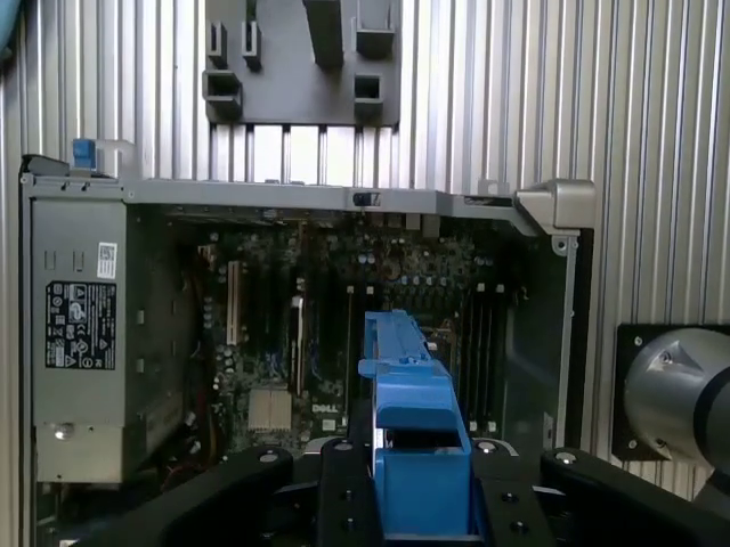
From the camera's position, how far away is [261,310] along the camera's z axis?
47.9 cm

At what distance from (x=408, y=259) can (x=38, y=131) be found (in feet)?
1.37

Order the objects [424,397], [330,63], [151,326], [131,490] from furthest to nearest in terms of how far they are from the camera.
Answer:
1. [330,63]
2. [131,490]
3. [151,326]
4. [424,397]

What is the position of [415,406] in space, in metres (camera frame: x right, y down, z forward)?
(0.013, 0.033, 0.117)

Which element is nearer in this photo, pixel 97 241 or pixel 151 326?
pixel 97 241

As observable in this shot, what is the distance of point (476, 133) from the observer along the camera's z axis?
49.4 cm

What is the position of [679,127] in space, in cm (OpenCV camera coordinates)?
(35.4, -17.2, 50.2)

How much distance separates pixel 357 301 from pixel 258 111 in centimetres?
22.8

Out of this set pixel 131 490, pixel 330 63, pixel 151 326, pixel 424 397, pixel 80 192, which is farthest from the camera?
pixel 330 63

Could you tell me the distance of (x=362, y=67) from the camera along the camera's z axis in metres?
0.48

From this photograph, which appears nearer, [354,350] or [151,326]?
[151,326]

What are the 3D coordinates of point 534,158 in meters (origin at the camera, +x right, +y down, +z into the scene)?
(0.187, -0.134, 0.496)

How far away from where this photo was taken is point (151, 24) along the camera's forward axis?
47.7 centimetres

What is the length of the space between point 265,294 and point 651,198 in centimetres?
44.3

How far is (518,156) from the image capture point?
49.6 centimetres

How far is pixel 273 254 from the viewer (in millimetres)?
478

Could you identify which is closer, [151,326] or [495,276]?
[151,326]

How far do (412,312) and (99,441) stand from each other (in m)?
0.30

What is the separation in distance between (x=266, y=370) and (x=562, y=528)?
0.41 m

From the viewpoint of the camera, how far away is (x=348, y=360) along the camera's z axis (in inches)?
19.08

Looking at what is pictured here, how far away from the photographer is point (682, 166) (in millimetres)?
503

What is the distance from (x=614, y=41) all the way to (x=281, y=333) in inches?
19.30

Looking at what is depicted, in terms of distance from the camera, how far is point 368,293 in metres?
0.48
